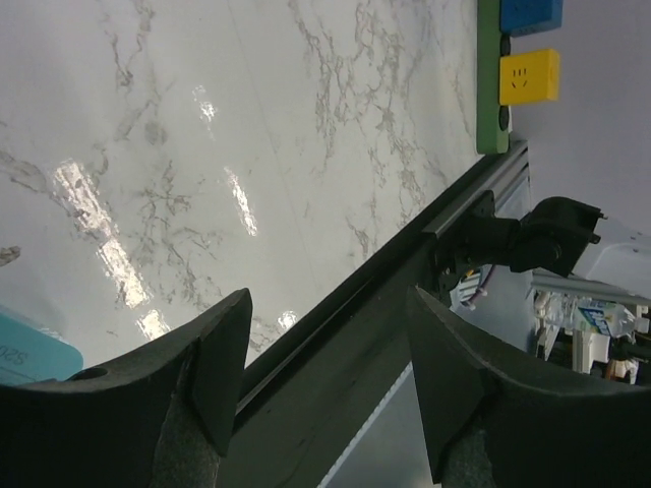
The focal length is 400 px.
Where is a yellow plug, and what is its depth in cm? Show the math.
Location: (530, 76)
Endpoints: (499, 77), (559, 77)
Apparent span = 559 - 499 = 60 px
True span ≈ 7.4 cm
Distance from the camera = focal length * true span / apparent span = 400 * 7.4 / 60 = 49.3 cm
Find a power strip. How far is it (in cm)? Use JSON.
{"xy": [488, 103], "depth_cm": 53.6}
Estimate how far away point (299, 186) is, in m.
0.31
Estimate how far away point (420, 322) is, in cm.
12.4
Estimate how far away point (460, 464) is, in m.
0.09
